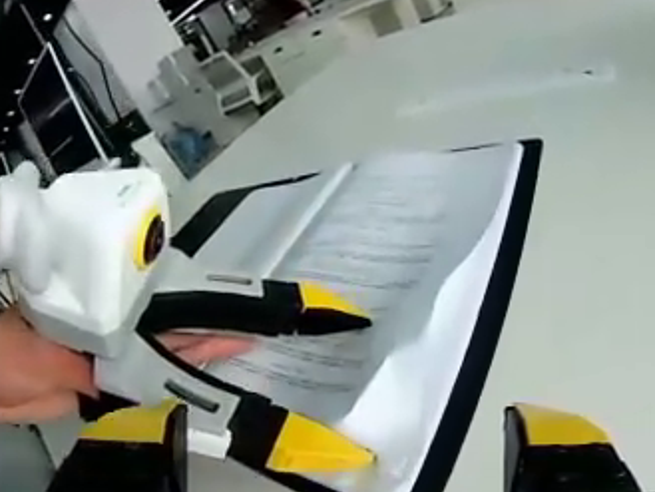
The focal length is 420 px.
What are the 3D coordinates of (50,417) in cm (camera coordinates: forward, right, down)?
(18.4, -15.4, 9.7)

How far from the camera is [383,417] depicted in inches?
7.61

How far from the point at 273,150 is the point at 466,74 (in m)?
0.329

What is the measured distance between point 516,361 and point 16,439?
0.483 m

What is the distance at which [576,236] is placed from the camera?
23.0cm

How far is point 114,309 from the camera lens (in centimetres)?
14.9

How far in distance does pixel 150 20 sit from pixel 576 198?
16.654ft

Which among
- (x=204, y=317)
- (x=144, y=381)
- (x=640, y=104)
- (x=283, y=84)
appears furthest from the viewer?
(x=283, y=84)

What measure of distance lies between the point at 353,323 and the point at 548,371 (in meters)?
0.117

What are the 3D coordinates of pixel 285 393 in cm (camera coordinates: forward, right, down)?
(24.0, -2.5, 8.8)

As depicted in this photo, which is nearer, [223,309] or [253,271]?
[223,309]

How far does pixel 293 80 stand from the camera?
9.689ft

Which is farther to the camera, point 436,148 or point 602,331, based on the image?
point 436,148

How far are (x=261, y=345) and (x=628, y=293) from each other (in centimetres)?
23.0

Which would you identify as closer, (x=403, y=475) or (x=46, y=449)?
(x=403, y=475)

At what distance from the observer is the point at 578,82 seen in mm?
369

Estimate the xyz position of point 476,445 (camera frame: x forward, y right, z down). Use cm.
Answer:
(16.9, 6.7, 9.2)

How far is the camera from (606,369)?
160 mm

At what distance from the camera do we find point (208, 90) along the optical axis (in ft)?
11.447

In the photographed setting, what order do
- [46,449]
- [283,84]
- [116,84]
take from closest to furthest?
[46,449] → [283,84] → [116,84]

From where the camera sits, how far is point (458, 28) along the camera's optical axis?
76.8 cm

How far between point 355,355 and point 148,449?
16.7cm

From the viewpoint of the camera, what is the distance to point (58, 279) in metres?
0.144
